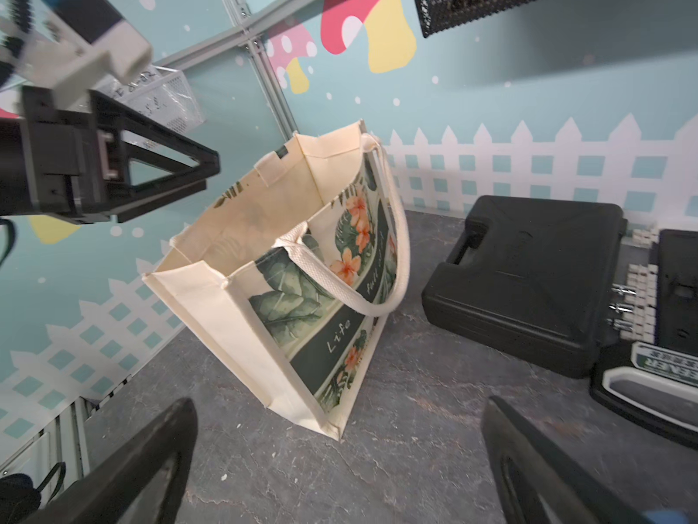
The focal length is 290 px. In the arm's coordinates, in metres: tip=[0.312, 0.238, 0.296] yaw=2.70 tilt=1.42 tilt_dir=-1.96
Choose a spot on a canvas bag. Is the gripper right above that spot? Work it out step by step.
Canvas bag: pixel (282, 277)
Going straight down, the gripper lands: below the image
Gap right in the image ≈ -0.077 m
Gap up in the image ≈ 0.156 m
Image right, in the arm's axes = (cos(yaw), sin(yaw)) = (cos(2.70), sin(2.70)) = (-0.904, 0.427)
Image up, in the arm's axes = (-sin(yaw), cos(yaw)) = (-0.427, -0.904)
Move = gap right × image right + gap up × image up = -0.077 × (-0.904, 0.427) + 0.156 × (-0.427, -0.904) = (0.003, -0.174) m
New position = tip + move = (0.312, 0.238) + (0.003, -0.174) = (0.315, 0.064) m
Length of the move = √(0.003² + (-0.174)²) = 0.174 m
Lined up (within 0.02 m)? 0.174 ≥ 0.02, so no
